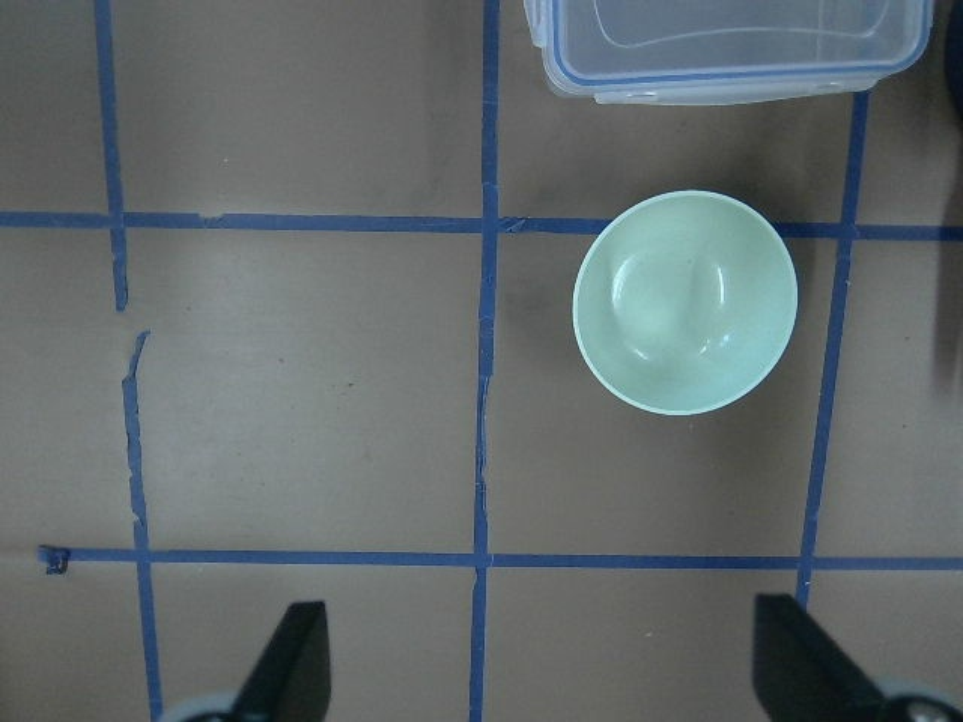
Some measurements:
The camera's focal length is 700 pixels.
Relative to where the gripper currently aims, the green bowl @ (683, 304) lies 121 millimeters to the right and 61 millimeters up.
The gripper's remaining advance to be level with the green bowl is 319 millimeters.
